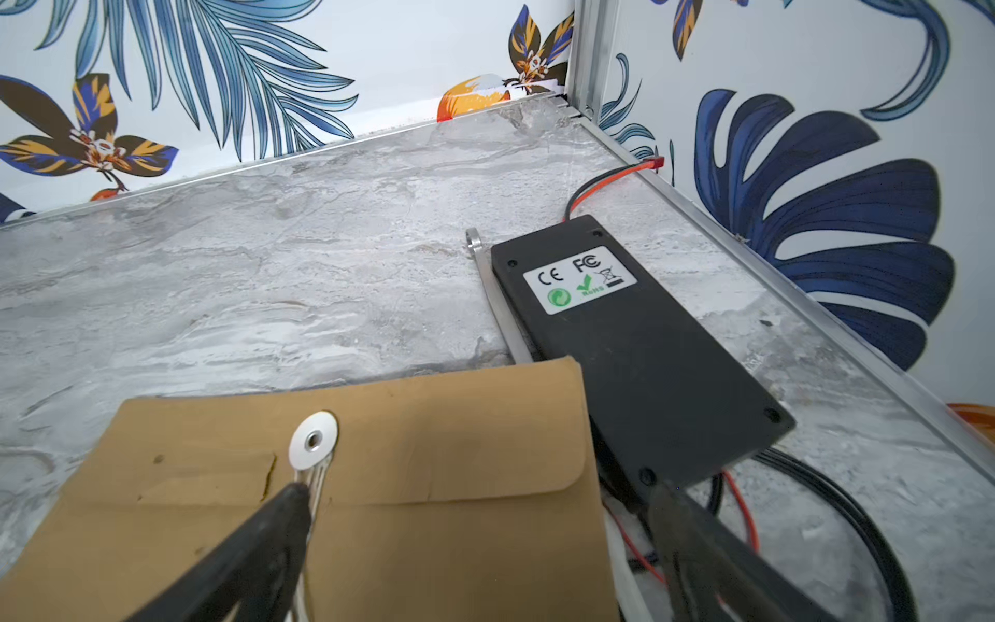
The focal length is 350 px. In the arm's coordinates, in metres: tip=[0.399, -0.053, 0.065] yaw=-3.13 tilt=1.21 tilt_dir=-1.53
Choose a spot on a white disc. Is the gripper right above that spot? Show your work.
White disc: pixel (312, 441)
Going straight down, the gripper lands at: (492, 538)
Error right in the picture ≈ -0.087 m
Error up in the picture ≈ 0.040 m
Picture right, in the arm's axes = (cos(yaw), sin(yaw)) = (cos(-3.13), sin(-3.13)) = (-1.000, -0.012)
Picture up, in the arm's axes = (-sin(yaw), cos(yaw)) = (0.012, -1.000)
Move = error right × picture right + error up × picture up = -0.087 × (-1.000, -0.012) + 0.040 × (0.012, -1.000) = (0.087, -0.039) m
New position = tip + move = (0.399, -0.053) + (0.087, -0.039) = (0.486, -0.092) m
Length of the move = √(0.087² + (-0.039)²) = 0.095 m
Lined up (within 0.02 m)? 0.095 ≥ 0.02, so no
